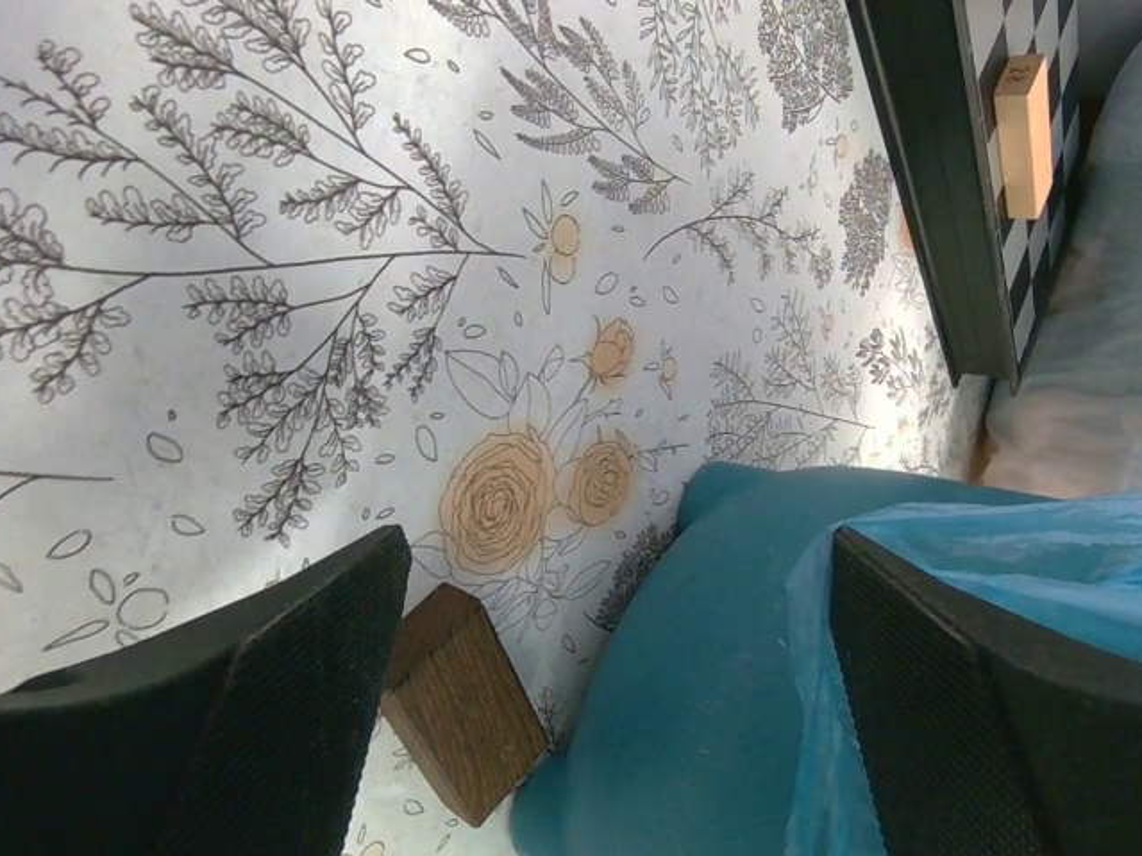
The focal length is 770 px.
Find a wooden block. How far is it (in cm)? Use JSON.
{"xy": [458, 710], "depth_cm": 18.3}
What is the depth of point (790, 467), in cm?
33.4
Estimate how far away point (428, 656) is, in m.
0.174
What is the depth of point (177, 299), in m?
0.130
